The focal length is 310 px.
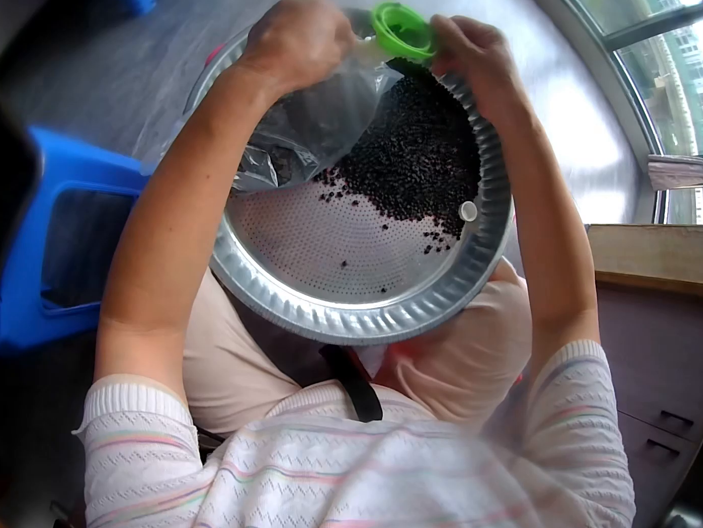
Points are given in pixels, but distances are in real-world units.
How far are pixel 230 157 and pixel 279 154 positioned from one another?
0.495ft

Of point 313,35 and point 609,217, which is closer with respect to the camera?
point 313,35

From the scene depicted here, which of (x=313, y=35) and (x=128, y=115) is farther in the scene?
(x=128, y=115)

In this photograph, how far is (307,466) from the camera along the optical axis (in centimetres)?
19.0

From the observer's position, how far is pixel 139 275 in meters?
0.167

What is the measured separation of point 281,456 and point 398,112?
0.466 m

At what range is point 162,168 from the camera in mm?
173

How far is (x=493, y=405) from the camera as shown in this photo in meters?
0.372

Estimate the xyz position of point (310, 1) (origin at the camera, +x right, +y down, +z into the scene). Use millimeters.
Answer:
(-25, -184, 161)

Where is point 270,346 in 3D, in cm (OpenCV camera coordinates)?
(-20.5, 21.2, 76.4)

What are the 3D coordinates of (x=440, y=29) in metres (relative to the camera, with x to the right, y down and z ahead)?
(0.080, -0.199, 0.204)

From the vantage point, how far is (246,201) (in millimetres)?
397

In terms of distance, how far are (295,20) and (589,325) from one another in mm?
355

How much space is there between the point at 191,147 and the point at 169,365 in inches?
5.84

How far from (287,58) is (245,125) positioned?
0.052m

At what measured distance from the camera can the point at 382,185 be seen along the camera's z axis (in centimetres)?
44.1

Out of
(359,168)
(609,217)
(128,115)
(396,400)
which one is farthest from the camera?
(609,217)

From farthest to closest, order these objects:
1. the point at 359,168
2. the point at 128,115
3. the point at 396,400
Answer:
the point at 128,115 → the point at 359,168 → the point at 396,400

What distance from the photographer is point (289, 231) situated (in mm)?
421

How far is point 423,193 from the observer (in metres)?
0.466

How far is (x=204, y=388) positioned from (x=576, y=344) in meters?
0.353

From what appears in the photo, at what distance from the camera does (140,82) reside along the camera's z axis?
0.559 metres

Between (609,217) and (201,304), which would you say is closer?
(201,304)
